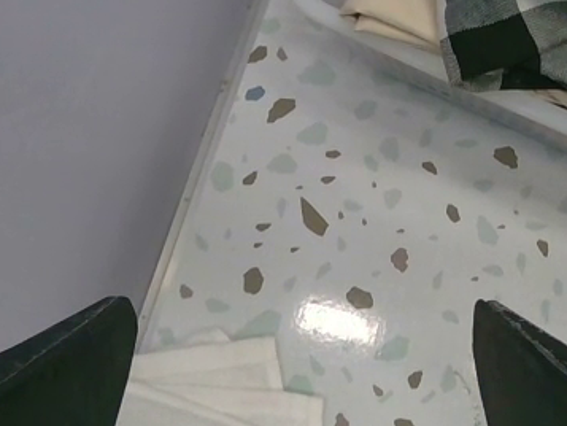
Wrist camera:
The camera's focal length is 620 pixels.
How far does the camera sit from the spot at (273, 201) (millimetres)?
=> 457 millimetres
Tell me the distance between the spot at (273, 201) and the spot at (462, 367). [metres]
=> 0.176 metres
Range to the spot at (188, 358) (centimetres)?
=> 41.7 centimetres
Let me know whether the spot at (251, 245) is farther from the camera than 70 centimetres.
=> Nope
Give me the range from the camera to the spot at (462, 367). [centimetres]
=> 39.9 centimetres
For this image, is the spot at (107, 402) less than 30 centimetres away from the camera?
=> Yep
